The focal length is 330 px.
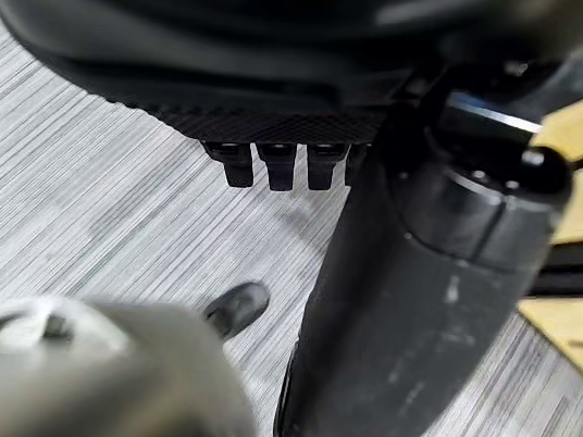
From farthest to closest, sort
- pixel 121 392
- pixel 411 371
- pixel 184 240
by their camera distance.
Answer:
1. pixel 184 240
2. pixel 121 392
3. pixel 411 371

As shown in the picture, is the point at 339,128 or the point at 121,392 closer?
the point at 339,128

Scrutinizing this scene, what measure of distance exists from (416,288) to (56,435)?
14.5cm

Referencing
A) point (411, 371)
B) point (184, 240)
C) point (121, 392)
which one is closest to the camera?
point (411, 371)

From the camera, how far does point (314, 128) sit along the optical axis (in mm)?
82

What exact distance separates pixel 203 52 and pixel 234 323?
534 millimetres

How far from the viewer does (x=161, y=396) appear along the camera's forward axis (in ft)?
0.554

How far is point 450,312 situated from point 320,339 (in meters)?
0.029

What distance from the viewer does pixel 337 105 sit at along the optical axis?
2.36 inches

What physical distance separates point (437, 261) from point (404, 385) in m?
0.031

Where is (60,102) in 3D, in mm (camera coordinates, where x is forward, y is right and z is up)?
(638, -424, 212)

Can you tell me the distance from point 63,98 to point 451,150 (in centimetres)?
76.8

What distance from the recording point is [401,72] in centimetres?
5.1

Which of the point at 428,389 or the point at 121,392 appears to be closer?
the point at 428,389

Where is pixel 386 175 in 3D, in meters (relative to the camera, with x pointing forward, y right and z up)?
(0.057, 0.017, 0.007)

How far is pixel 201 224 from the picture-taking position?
0.610m

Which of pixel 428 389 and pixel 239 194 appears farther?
pixel 239 194

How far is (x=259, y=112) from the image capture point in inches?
2.79

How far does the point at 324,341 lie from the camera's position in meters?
0.072

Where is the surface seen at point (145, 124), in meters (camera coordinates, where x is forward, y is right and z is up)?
(0.643, -0.274, 0.176)

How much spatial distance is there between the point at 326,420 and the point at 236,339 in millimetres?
531

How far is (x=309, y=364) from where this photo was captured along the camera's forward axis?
78mm

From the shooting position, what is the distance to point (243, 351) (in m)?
0.569
